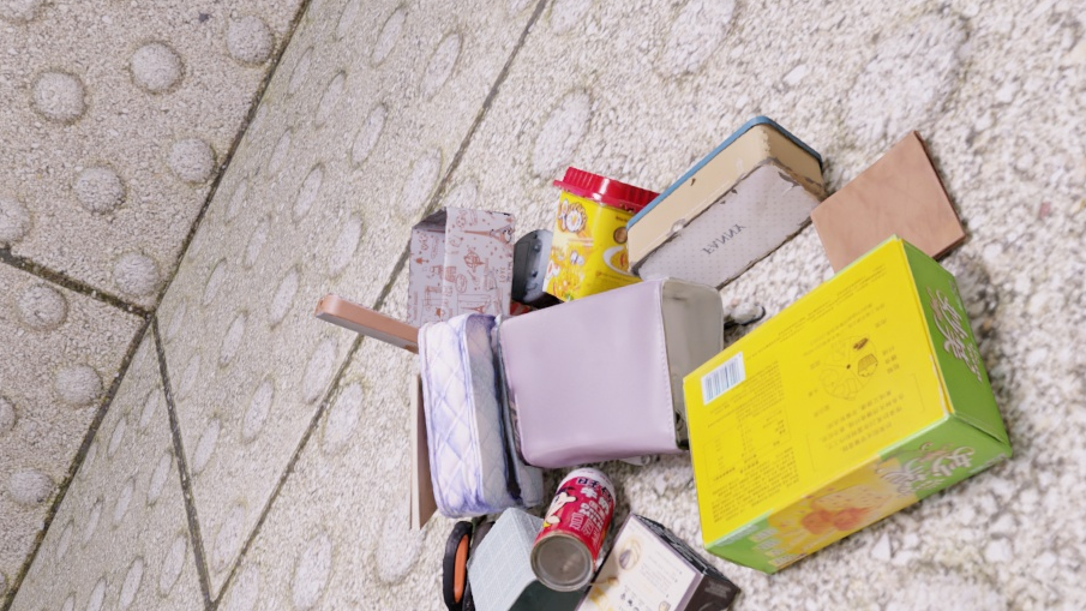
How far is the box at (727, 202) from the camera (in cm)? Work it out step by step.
Edges: (645, 280), (810, 147)
True size ≈ 18.0 cm
Apparent size = √((810 - 645)² + (280 - 147)²) = 212 px
Focal length ≈ 1100 px
Distance from the camera = focal length × true size / apparent size = 1100 × 18.0 / 212 = 93.4 cm
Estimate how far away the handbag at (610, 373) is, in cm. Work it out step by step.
Edges: (500, 348), (723, 348)
True size ≈ 19.5 cm
Apparent size = 723 - 500 = 223 px
Distance from the camera = focal length × true size / apparent size = 1100 × 19.5 / 223 = 96.2 cm
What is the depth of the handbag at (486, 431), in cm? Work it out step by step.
Edges: (459, 314), (492, 514)
True size ≈ 19.4 cm
Apparent size = √((492 - 459)² + (514 - 314)²) = 203 px
Distance from the camera = focal length × true size / apparent size = 1100 × 19.4 / 203 = 105.1 cm
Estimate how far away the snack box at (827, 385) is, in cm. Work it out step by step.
Edges: (693, 472), (975, 336)
True size ≈ 22.0 cm
Apparent size = √((975 - 693)² + (472 - 336)²) = 313 px
Distance from the camera = focal length × true size / apparent size = 1100 × 22.0 / 313 = 77.3 cm
